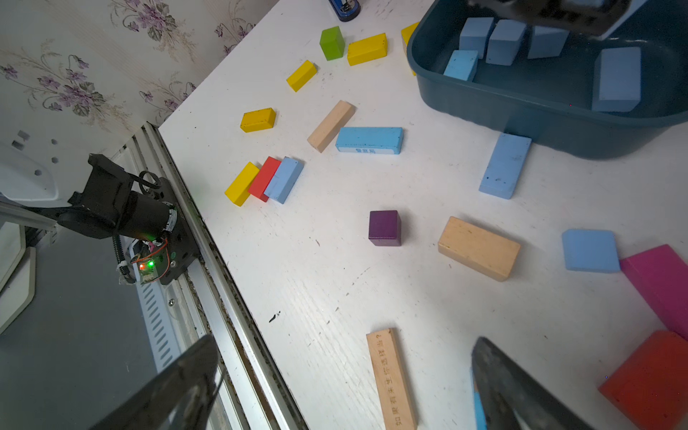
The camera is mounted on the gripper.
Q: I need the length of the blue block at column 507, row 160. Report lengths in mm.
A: 63 millimeters
